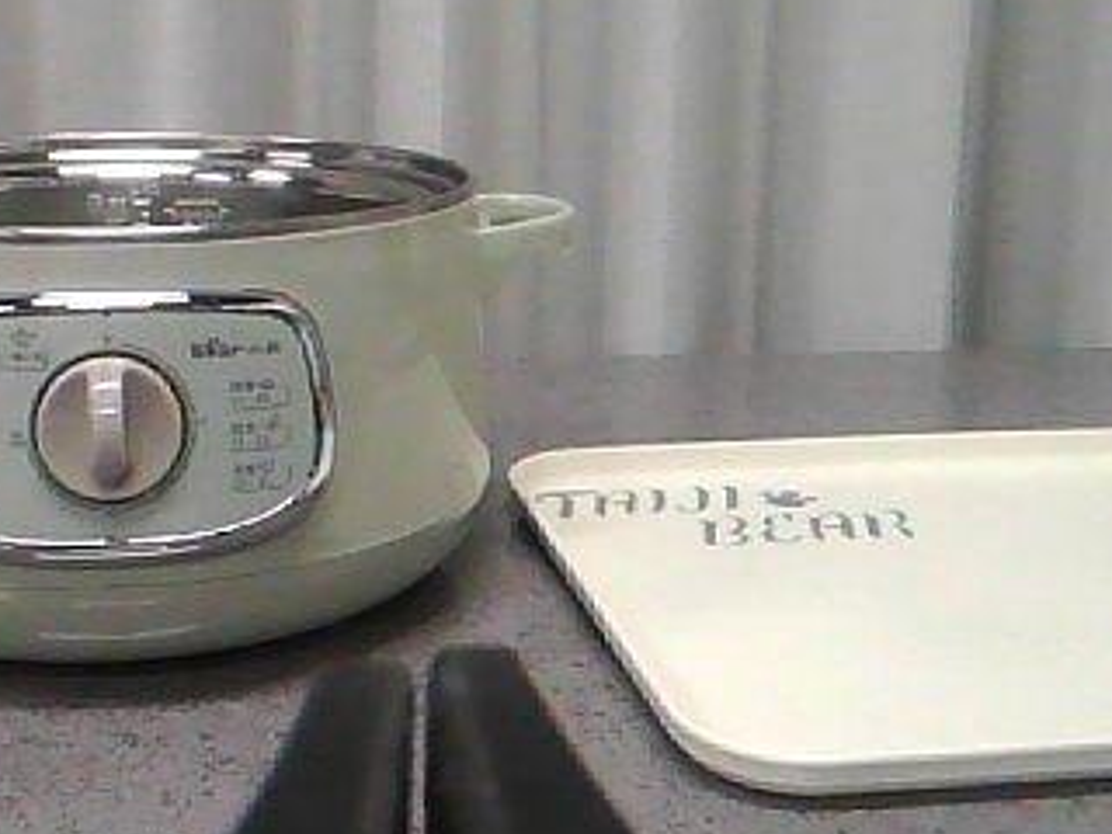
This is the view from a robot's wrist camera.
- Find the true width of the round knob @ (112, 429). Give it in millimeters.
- 39mm
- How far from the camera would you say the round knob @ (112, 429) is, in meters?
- 0.442m
